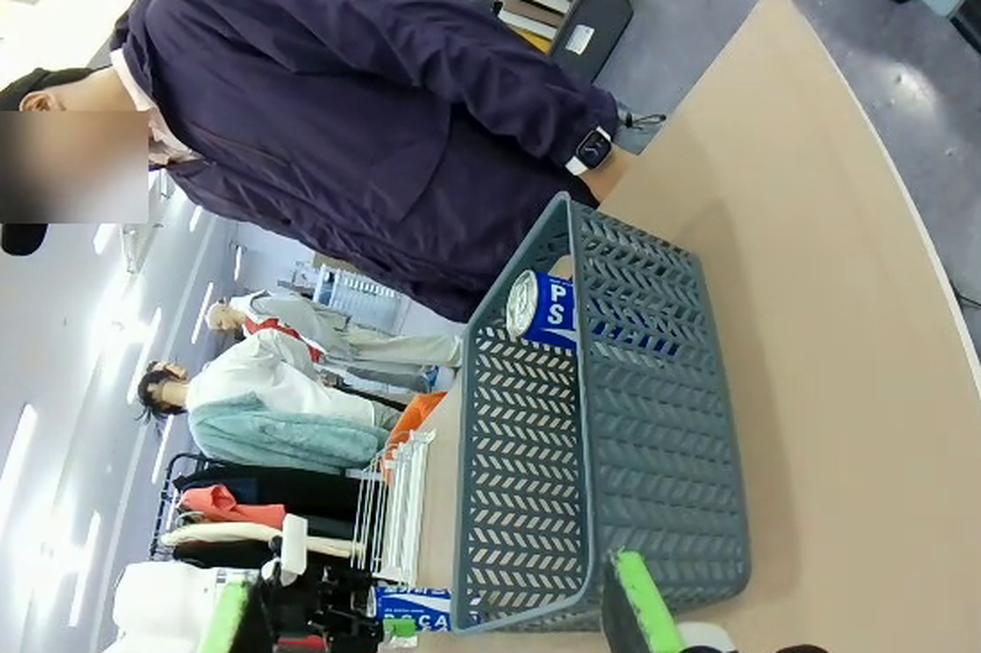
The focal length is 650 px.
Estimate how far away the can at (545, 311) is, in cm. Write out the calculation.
Actual size ≈ 5.9 cm
Endpoints: (538, 343), (553, 276)
Size in the image = √((553 - 538)² + (343 - 276)²) = 69 px
Distance from the camera = focal length × actual size / size in the image = 650 × 5.9 / 69 = 55.6 cm
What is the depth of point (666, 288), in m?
0.459
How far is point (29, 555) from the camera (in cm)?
291.5
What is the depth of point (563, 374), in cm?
59.8
